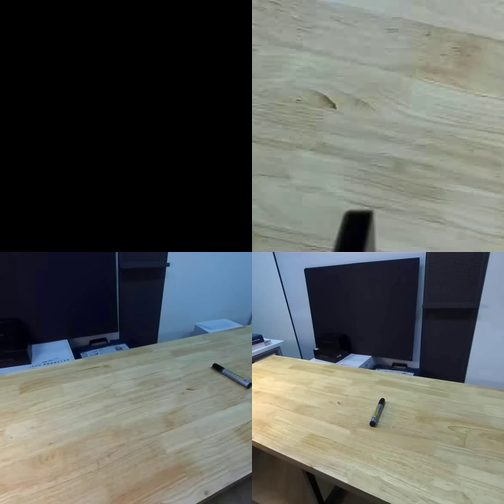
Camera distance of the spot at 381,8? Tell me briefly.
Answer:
Depth: 22.5 inches.
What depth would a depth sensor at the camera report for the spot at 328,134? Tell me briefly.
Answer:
It's roughly 25.0 inches from the lens.
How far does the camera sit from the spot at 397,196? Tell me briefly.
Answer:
The depth is 25.5 inches.
